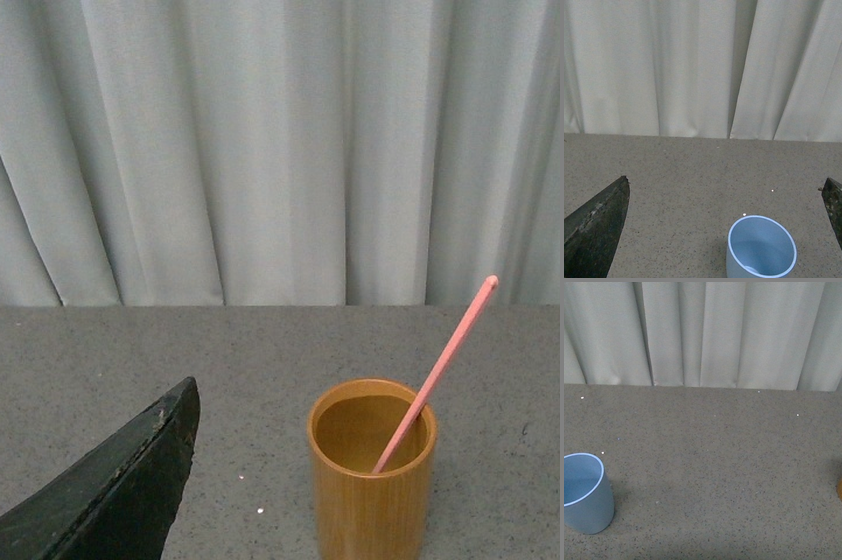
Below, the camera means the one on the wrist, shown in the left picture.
### on the wrist cam picture how far up or down is the holder at column 371, row 479 from where the fingers aim
In inches, please. No need to be exact.
6 inches down

### How much does the wrist need to advance for the fingertips to be even with the holder at column 371, row 479? In inches, please. No need to be exact.
~4 inches

